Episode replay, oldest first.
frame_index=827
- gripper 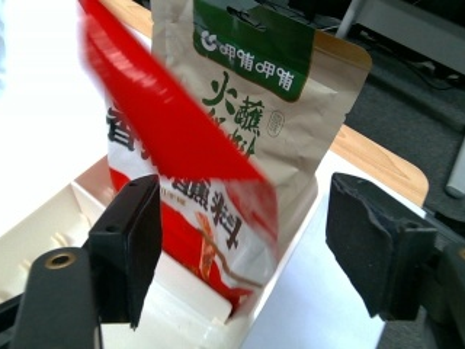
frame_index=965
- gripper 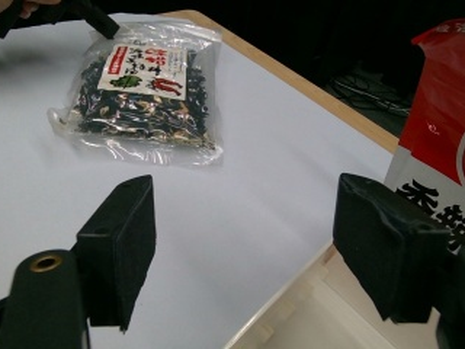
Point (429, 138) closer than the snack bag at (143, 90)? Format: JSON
{"estimate": true}
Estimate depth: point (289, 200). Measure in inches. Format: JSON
{"estimate_in": 13.0}
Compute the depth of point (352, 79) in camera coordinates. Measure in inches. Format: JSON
{"estimate_in": 79.1}
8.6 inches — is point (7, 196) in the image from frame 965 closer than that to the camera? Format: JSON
{"estimate": false}
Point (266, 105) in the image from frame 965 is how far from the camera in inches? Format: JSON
{"estimate_in": 17.4}
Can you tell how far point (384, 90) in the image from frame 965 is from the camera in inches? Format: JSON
{"estimate_in": 78.0}
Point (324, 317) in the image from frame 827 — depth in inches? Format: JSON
{"estimate_in": 9.6}
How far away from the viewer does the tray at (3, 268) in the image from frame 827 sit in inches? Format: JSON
{"estimate_in": 7.3}
